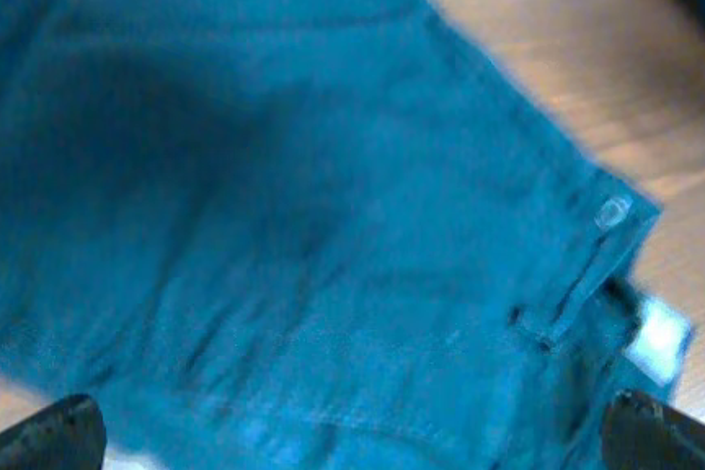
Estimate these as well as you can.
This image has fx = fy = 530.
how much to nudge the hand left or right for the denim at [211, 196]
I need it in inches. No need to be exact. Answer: Left: 3 in
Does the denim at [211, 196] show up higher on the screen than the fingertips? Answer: Yes
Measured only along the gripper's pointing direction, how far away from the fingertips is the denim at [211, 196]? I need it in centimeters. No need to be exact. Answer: ~16 cm
